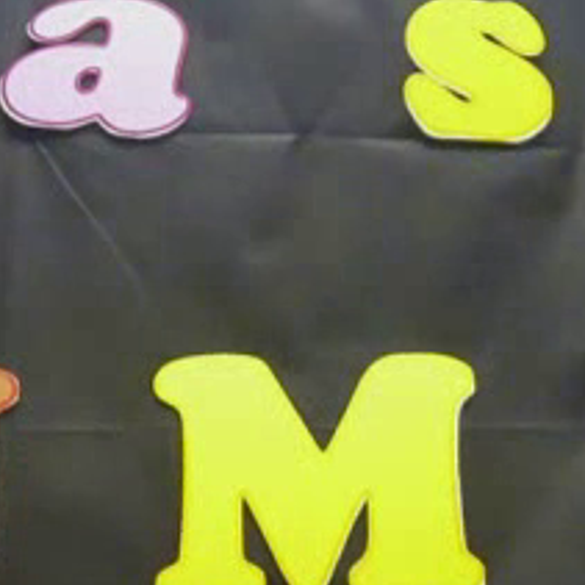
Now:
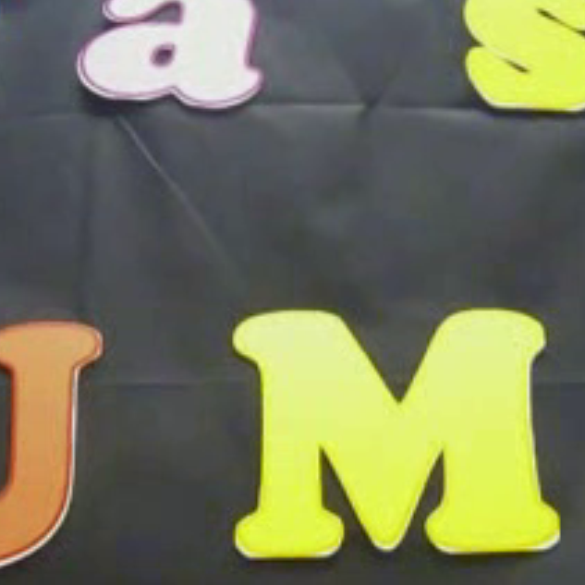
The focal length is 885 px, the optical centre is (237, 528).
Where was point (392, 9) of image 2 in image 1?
[330, 31]
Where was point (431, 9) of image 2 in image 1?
[371, 32]
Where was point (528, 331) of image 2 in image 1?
[457, 375]
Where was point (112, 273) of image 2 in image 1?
[29, 312]
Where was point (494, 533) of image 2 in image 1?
[419, 584]
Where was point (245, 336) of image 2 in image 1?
[166, 381]
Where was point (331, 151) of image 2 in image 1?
[259, 183]
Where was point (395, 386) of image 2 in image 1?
[319, 433]
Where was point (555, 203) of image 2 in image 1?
[491, 240]
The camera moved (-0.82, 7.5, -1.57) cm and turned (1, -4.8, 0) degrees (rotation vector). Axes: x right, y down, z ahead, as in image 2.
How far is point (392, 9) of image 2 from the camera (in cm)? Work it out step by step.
Match in image 1: (330, 31)
Lens distortion: too large to triangulate
Depth ≈ 92.2 cm
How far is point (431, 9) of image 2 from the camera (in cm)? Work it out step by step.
Match in image 1: (371, 32)
Lens distortion: too large to triangulate
Depth ≈ 91.7 cm
